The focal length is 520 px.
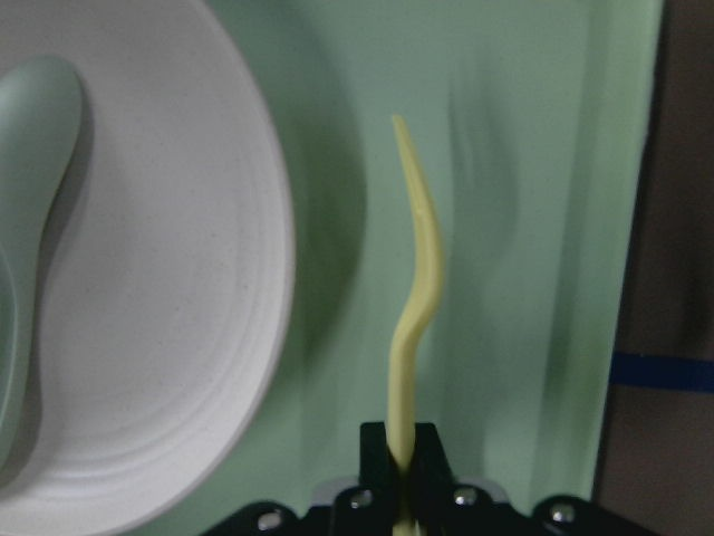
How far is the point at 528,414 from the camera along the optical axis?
165mm

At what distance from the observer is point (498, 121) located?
15.6 centimetres

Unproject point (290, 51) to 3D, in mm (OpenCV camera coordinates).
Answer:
(-22, -69, 164)

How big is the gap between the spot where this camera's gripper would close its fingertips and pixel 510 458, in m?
0.038

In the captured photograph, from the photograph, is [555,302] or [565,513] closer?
[565,513]

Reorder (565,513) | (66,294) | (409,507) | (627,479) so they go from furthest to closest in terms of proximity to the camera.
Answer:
(66,294)
(627,479)
(409,507)
(565,513)

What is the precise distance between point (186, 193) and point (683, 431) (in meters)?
0.174

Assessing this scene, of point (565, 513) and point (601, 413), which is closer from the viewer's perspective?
point (565, 513)

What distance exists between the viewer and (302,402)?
17.9 centimetres

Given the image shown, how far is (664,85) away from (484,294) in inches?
3.07

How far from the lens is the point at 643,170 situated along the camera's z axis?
15.1cm

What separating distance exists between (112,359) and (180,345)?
1.10 inches

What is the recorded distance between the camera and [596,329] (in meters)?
0.157

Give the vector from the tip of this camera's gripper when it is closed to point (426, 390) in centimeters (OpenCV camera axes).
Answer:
(1.0, -1.8, 1.0)

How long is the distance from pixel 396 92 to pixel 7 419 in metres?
0.179

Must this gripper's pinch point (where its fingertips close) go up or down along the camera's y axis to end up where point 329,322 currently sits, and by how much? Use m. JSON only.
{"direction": "up", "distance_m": 0.040}

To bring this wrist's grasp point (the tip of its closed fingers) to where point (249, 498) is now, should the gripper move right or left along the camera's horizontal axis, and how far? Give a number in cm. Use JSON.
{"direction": "left", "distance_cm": 5.2}

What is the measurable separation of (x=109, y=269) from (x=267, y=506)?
0.112 metres

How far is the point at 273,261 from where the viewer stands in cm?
15.9

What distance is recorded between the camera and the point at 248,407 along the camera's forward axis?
155 mm

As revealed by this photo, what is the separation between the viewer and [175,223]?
174mm

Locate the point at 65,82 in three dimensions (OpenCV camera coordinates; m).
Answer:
(-0.097, -0.062, 0.171)

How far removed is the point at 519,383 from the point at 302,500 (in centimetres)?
8.7

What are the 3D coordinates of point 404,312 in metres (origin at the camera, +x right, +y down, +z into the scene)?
(0.014, 0.013, 0.163)

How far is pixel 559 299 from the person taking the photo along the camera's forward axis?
0.521ft

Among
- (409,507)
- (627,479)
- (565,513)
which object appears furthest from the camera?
(627,479)
